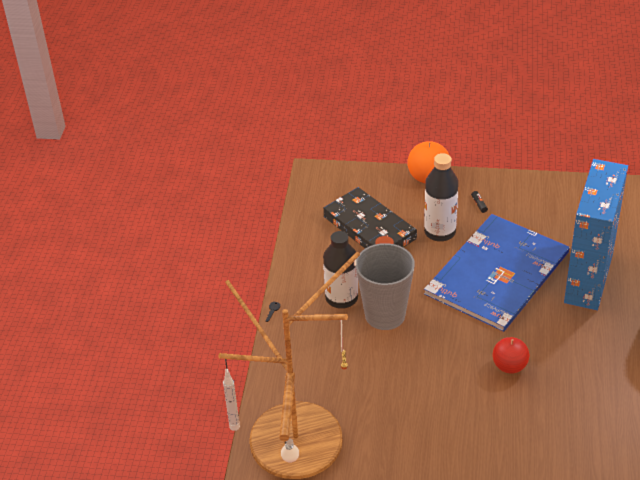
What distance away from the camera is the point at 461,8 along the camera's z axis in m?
4.155

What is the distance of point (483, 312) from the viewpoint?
211.6 centimetres

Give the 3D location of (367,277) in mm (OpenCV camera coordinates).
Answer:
(74, 58, 1907)

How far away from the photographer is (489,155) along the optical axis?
3586mm

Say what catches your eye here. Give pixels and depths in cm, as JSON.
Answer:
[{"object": "box", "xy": [368, 219], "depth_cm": 228.1}, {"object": "marker", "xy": [231, 401], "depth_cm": 182.7}]

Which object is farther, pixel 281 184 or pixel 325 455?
pixel 281 184

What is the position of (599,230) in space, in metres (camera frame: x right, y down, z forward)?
(0.456, -0.015, 2.005)

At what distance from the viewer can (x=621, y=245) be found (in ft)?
7.355

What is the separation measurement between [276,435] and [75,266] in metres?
1.514

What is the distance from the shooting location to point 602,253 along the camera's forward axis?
2.036 m

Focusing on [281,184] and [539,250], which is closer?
[539,250]

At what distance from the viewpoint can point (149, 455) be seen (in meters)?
2.845

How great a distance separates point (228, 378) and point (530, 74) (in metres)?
2.333

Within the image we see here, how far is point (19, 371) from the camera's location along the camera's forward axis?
3.048 meters

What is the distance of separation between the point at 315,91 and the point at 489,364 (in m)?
1.942

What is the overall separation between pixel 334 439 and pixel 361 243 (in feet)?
1.494

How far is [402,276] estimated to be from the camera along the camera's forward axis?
1.904 m

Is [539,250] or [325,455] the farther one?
[539,250]
